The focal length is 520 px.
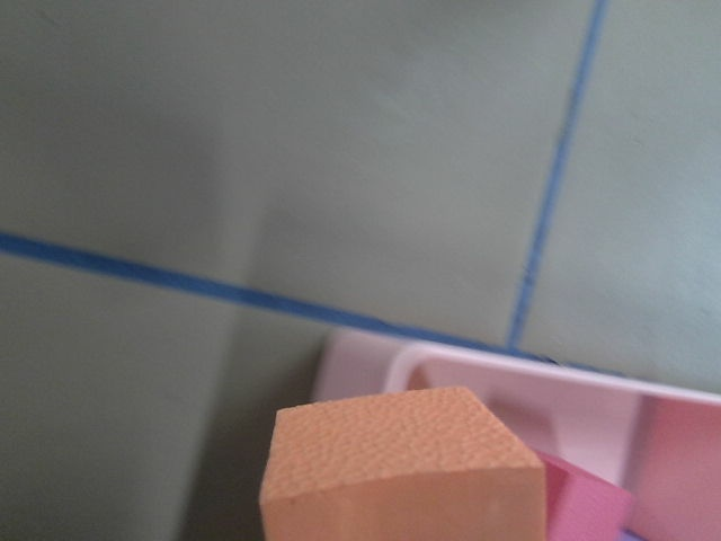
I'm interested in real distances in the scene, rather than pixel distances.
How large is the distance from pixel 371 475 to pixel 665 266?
18.11 inches

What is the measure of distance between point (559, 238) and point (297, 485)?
1.171 feet

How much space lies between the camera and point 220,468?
307mm

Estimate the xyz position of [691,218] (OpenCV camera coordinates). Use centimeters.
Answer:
(30.4, -5.1, 48.2)

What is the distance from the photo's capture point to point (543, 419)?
403 mm

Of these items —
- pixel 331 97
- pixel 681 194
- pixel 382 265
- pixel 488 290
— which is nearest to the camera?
pixel 331 97

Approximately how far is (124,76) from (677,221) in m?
0.460

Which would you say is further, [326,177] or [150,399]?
[326,177]

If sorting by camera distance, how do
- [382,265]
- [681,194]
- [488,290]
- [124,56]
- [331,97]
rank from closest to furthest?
[124,56] → [331,97] → [382,265] → [488,290] → [681,194]

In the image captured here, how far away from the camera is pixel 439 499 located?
103mm

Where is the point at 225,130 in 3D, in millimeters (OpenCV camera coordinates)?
(-75, -80, 291)

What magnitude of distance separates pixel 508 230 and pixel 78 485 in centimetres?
31.5

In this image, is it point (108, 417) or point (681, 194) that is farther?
point (681, 194)

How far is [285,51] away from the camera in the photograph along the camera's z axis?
0.301 meters

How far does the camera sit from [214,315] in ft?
0.968

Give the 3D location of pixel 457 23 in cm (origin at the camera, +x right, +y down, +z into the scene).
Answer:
(6.5, -16.7, 35.0)

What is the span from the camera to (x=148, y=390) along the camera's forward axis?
0.283 m

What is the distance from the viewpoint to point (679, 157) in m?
0.465

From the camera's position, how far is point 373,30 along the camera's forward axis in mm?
323

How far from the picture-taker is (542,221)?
15.80 inches

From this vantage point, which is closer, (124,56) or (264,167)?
(124,56)

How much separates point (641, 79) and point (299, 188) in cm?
31.4

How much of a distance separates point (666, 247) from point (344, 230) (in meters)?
0.318
